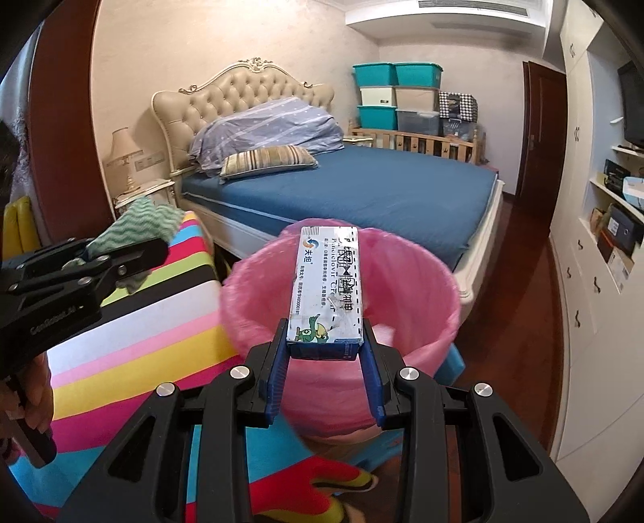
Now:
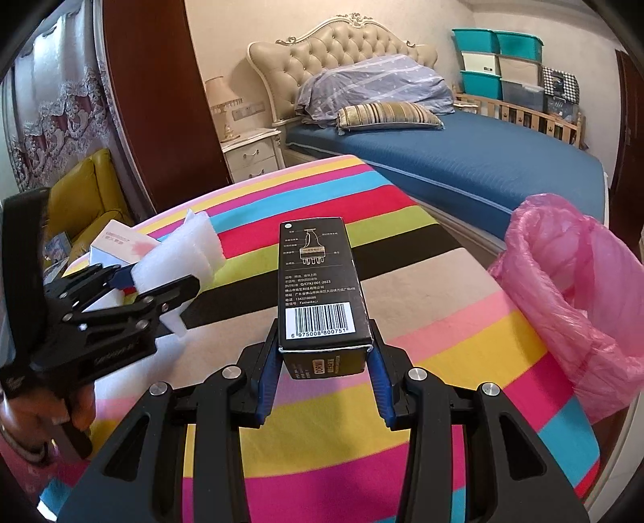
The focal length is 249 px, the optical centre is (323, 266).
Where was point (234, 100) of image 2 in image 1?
[135, 152]
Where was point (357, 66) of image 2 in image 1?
[248, 113]
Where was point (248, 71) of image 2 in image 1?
[151, 121]
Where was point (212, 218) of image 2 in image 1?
hidden
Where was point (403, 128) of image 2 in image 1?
[278, 171]
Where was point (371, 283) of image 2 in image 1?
[144, 309]
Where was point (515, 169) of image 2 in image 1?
[374, 195]
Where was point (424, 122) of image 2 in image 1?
[298, 163]
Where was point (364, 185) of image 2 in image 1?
[179, 238]
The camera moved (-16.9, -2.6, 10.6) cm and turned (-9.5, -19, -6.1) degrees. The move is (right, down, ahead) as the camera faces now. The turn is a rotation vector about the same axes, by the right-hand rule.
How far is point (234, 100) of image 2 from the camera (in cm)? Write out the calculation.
In image 1: (135, 152)
Lens distortion: too large to triangulate
Depth by eye ≈ 133.3 cm
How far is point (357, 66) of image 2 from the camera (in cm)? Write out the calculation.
In image 1: (248, 113)
Lens distortion: too large to triangulate
Depth by eye ≈ 129.6 cm
